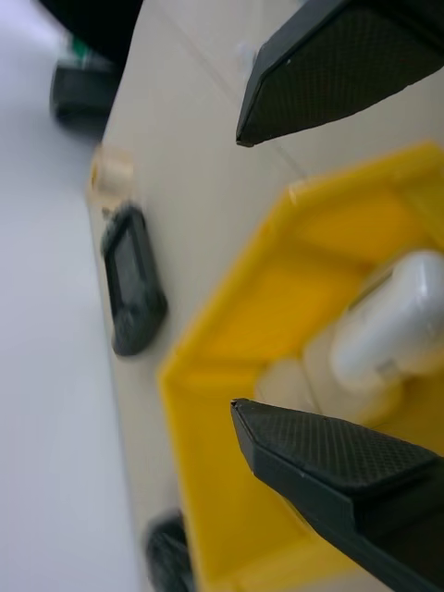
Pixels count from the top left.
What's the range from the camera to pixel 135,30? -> Roughly 29.4 in from the viewpoint.
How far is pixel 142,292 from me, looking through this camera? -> Depth: 18.2 in.
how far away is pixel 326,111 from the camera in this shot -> Somewhere near 3.3 in.
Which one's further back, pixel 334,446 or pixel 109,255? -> Pixel 109,255 is the more distant one.
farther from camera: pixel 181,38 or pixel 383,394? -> Pixel 181,38 sits farther back.
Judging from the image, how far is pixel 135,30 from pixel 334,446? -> Around 36.0 in.
